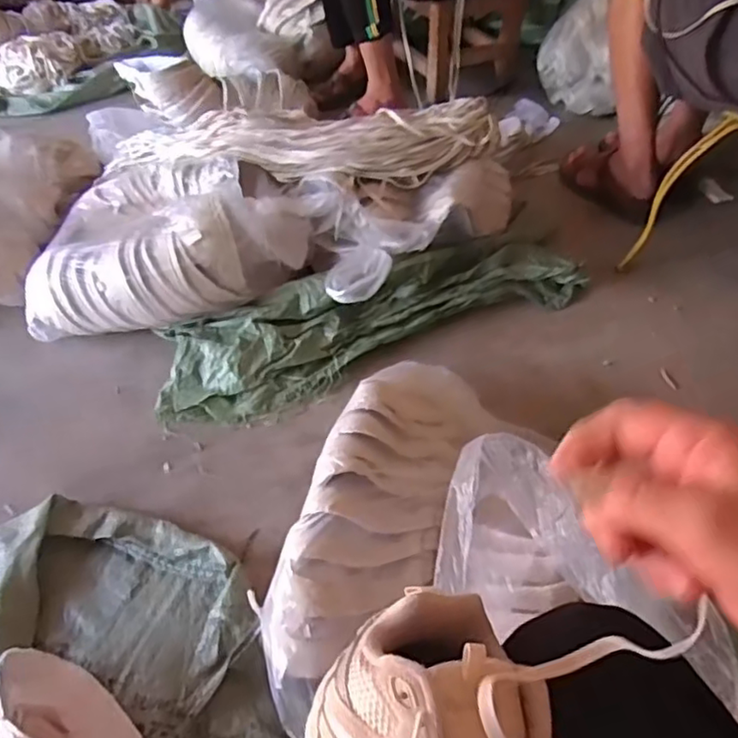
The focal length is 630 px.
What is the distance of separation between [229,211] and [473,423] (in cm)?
51.0

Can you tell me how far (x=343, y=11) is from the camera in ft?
4.78

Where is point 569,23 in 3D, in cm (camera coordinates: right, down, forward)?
(51.5, -88.6, 162.4)

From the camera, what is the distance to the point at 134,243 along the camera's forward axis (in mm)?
1010

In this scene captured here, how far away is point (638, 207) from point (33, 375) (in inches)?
48.32

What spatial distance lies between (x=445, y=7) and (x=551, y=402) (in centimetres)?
107.8

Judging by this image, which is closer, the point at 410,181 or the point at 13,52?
the point at 410,181

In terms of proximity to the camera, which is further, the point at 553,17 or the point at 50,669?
the point at 553,17

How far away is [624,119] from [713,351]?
0.51 metres

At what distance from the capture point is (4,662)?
2.212 ft

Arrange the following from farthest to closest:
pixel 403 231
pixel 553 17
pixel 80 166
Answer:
pixel 553 17
pixel 80 166
pixel 403 231

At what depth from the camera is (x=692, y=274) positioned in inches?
46.70

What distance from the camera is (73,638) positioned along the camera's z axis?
0.75 meters

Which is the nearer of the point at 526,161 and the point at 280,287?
the point at 280,287

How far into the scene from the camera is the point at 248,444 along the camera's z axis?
938mm

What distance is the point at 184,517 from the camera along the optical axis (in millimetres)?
869

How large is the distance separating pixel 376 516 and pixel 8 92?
1.73 meters

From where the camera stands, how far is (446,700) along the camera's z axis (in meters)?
0.32

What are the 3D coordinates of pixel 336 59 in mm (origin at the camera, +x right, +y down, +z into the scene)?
(-91, -878, 1796)

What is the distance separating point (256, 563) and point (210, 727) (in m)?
0.20

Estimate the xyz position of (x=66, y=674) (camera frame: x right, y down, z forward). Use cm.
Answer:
(-33.9, 34.2, 71.0)

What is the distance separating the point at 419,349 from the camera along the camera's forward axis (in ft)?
3.54

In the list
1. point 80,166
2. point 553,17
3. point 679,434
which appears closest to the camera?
point 679,434
